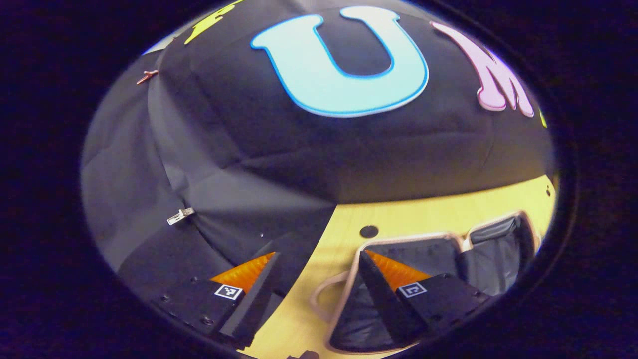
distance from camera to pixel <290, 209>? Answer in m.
0.510 metres

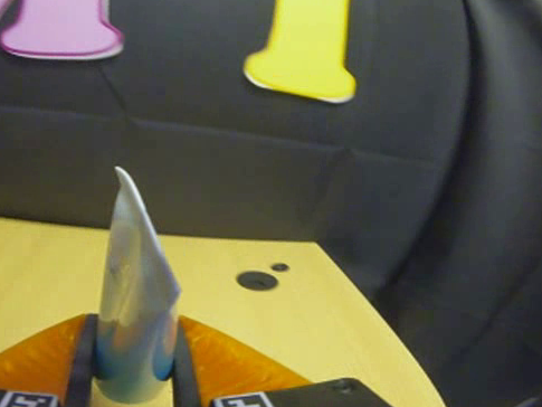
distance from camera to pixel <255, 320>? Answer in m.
0.370 metres

